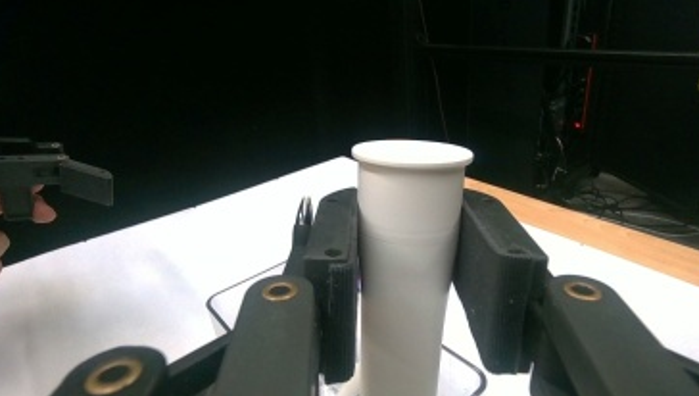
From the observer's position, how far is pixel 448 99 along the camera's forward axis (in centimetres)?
154.3

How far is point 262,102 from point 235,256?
74.5 centimetres

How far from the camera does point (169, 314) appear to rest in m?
0.363

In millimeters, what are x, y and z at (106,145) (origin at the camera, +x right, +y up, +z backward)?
(-506, 110, -882)

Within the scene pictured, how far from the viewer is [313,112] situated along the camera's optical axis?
1.223m

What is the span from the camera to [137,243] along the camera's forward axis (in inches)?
18.87

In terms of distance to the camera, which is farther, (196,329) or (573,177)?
(573,177)

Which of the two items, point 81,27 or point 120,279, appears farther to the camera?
point 81,27

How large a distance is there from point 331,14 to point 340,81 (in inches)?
7.54

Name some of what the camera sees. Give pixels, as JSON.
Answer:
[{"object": "white tube", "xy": [409, 256]}]

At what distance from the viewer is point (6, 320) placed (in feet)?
1.216

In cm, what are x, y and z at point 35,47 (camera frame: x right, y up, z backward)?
(-57.8, 27.8, -78.2)

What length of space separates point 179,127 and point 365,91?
0.615 m

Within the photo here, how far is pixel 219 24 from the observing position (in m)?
0.999

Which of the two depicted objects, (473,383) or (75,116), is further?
(75,116)

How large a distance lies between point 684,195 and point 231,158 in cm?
162.4

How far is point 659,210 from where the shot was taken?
1761 mm

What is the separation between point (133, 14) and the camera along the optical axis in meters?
0.874
